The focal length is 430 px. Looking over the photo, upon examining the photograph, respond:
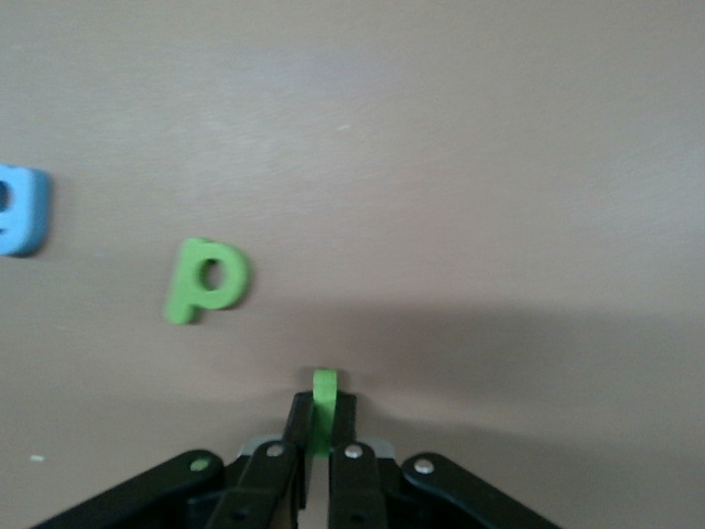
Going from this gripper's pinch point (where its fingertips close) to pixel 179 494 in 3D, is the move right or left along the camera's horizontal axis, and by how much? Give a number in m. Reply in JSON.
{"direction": "left", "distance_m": 0.031}

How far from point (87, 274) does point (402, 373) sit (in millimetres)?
126

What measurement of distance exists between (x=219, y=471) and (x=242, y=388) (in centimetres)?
5.3

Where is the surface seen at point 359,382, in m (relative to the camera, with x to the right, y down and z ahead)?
(0.002, 0.044, 0.161)

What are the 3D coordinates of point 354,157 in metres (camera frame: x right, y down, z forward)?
(0.000, -0.040, 0.156)

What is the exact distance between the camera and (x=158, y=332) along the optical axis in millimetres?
162

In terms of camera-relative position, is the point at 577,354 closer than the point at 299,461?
No

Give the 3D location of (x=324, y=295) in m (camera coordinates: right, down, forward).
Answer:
(-0.012, 0.011, 0.160)

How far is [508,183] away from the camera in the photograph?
155 mm

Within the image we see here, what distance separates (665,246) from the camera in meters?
0.155

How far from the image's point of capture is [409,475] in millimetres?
107

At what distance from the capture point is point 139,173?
0.159 m

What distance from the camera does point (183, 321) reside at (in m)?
0.154

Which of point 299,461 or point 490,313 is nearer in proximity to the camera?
point 299,461

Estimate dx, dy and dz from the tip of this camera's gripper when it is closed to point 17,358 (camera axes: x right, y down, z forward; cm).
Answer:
(-12.1, -2.4, 0.1)

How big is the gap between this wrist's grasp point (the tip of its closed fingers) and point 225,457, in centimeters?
4.2

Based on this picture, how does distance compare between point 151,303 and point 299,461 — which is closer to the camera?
point 299,461

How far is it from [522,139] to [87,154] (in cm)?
16.2

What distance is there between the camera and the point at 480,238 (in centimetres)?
15.7

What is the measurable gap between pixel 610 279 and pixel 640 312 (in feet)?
0.055

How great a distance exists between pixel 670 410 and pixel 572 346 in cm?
4.5

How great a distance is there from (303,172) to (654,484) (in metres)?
0.177

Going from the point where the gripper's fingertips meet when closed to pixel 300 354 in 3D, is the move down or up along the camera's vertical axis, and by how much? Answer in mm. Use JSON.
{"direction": "up", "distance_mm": 26}

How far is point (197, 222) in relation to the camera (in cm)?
15.9

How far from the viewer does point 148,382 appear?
164 mm
